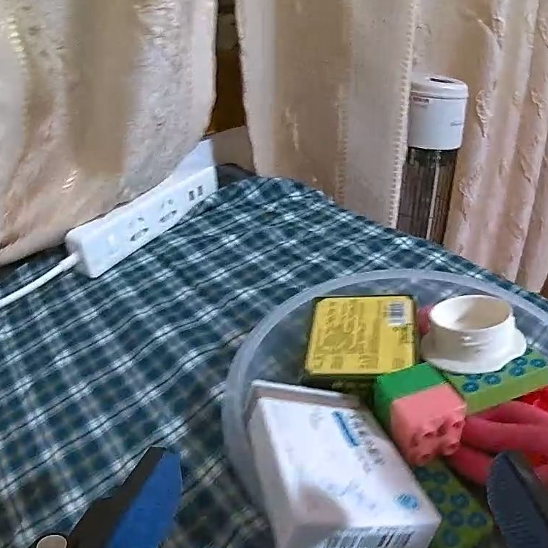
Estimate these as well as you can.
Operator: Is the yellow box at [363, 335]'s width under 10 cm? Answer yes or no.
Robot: yes
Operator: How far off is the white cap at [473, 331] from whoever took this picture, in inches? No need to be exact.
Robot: around 9 in
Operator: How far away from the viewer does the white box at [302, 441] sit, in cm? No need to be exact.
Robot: around 19 cm
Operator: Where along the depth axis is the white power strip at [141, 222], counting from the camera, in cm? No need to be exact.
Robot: around 40 cm
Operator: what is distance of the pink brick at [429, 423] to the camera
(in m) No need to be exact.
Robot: around 0.20 m
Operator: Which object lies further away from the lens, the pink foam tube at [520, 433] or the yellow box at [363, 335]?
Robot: the yellow box
